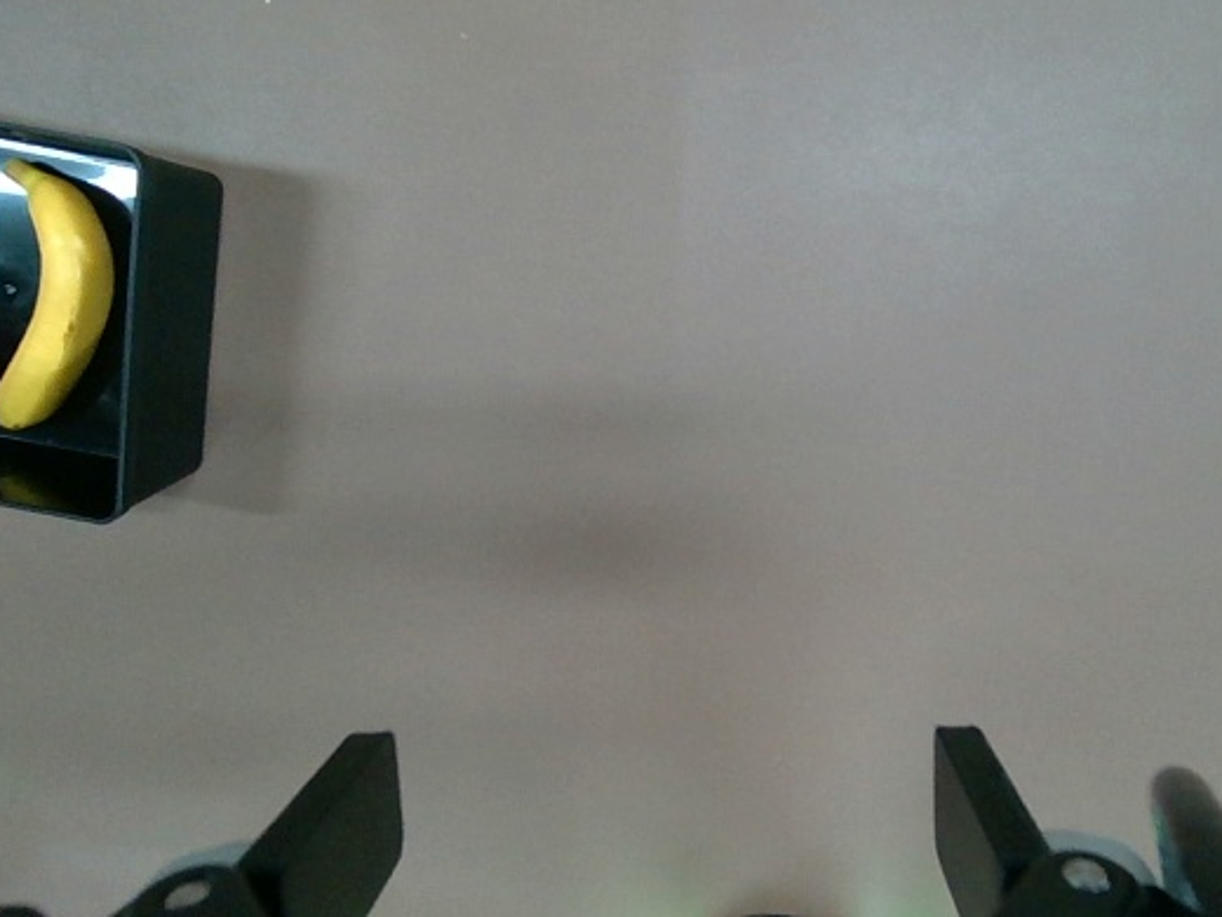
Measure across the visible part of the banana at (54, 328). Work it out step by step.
Physical size ~ 16.1 cm
Opposite edges: (50, 414), (62, 179)
Size in pixels = sqrt((62 - 50)**2 + (414 - 179)**2) = 235 px
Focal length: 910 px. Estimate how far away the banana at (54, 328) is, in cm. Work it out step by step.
Depth = focal length * physical size / size in pixels = 910 * 16.1 / 235 = 62.3 cm
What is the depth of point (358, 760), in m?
0.137
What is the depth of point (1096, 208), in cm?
61.8
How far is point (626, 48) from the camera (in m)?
0.615
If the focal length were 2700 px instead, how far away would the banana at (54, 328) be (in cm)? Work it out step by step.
Depth = focal length * physical size / size in pixels = 2700 * 16.1 / 235 = 185.0 cm
